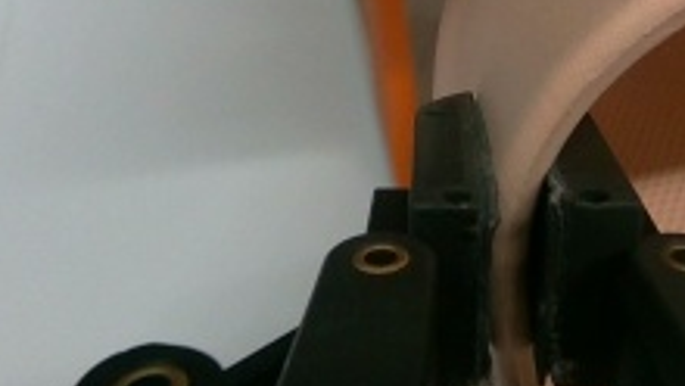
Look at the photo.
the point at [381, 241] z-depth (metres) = 0.075
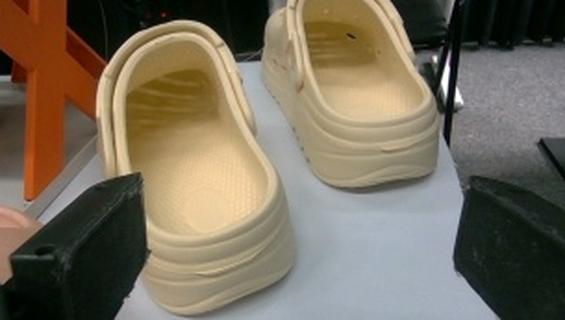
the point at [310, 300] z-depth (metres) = 0.202
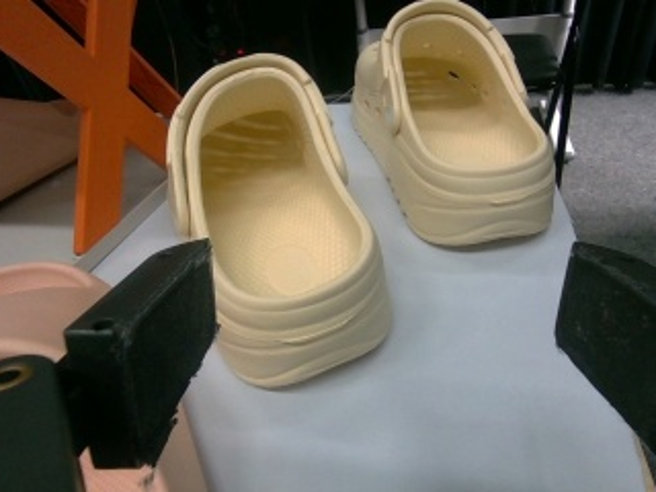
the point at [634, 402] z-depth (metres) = 0.074
